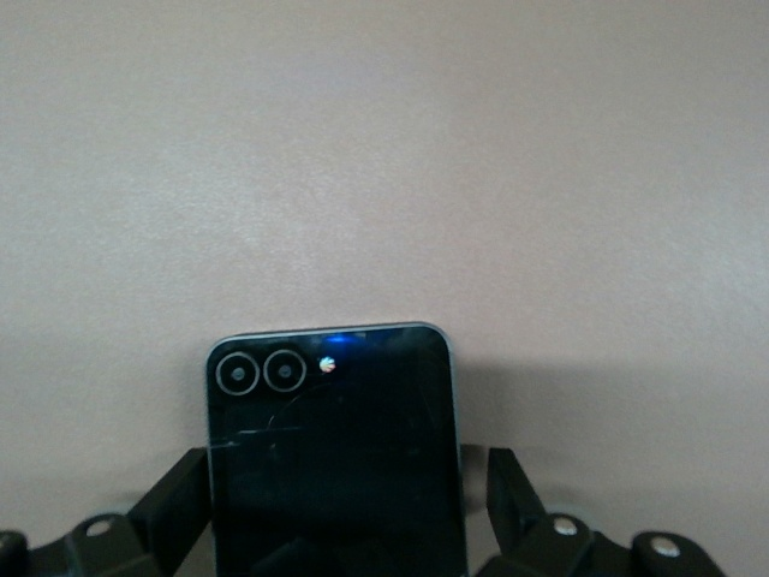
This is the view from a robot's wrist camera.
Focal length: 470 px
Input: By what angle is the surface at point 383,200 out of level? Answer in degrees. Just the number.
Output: 0
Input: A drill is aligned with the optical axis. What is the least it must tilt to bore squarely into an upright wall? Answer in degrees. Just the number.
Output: 86
